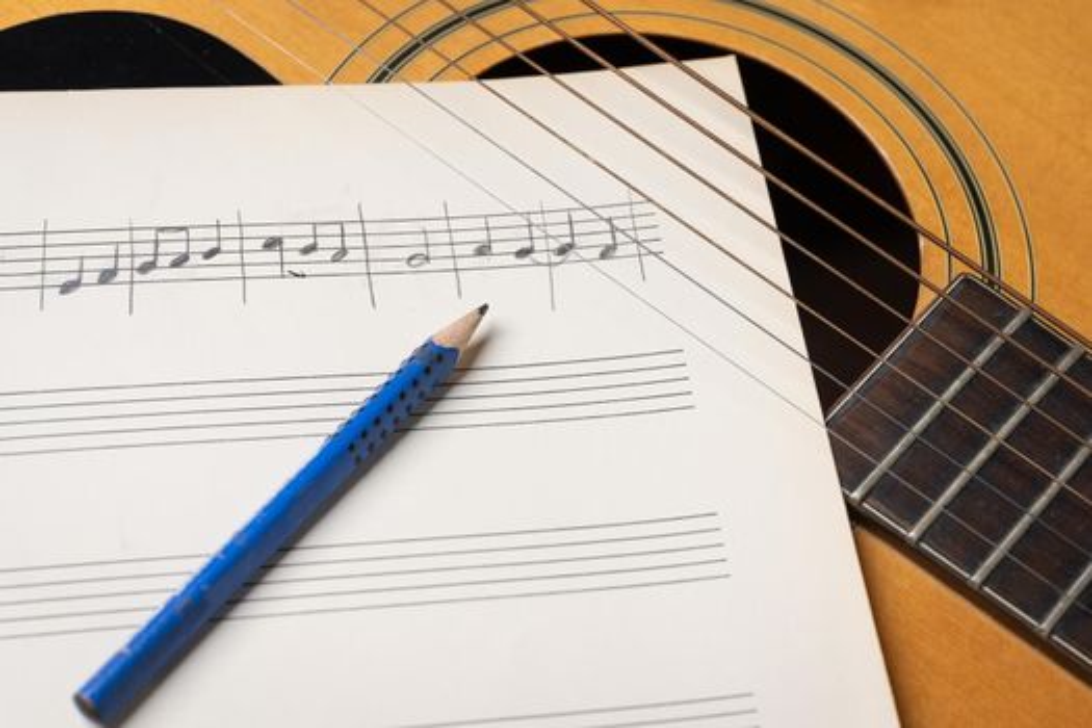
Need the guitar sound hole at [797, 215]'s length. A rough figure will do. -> 9 centimetres
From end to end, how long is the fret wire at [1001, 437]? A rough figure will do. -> 5 centimetres
